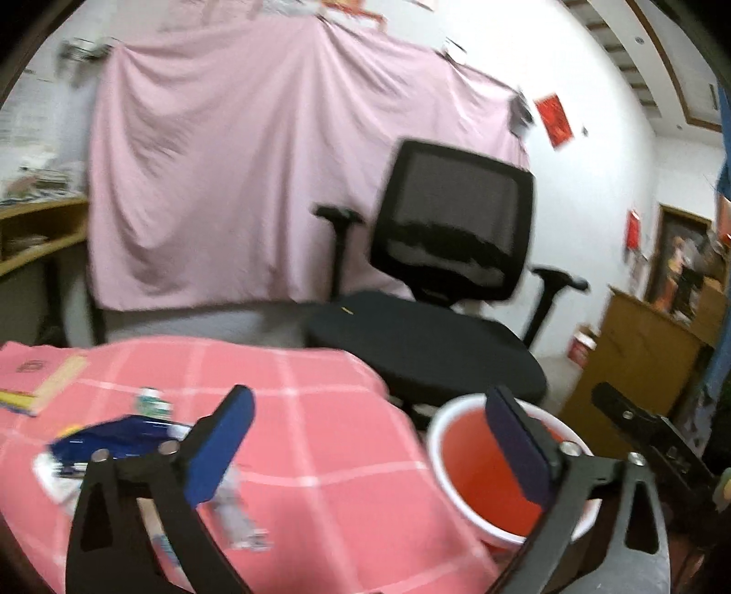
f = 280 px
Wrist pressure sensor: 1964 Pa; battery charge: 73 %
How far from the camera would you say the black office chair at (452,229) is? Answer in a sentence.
The camera's distance to the black office chair at (452,229) comes out to 766 mm.

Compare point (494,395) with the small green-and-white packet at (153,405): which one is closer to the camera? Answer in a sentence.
Between the small green-and-white packet at (153,405) and point (494,395), the nearer to the camera turns out to be point (494,395).

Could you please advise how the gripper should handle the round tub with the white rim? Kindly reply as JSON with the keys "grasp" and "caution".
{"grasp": "pinch the rim from above with one finger inside and one outside", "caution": "lift slowly and keep it level in case there is something inside"}

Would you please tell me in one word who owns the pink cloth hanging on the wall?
Unknown

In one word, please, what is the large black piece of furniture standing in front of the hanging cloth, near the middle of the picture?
Chair

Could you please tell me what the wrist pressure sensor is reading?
The wrist pressure sensor reads 1964 Pa.

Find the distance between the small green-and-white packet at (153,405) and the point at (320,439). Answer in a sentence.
The real-world distance between the small green-and-white packet at (153,405) and the point at (320,439) is approximately 163 mm.

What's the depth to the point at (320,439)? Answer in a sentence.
Seen from the camera, the point at (320,439) lies at a depth of 235 mm.

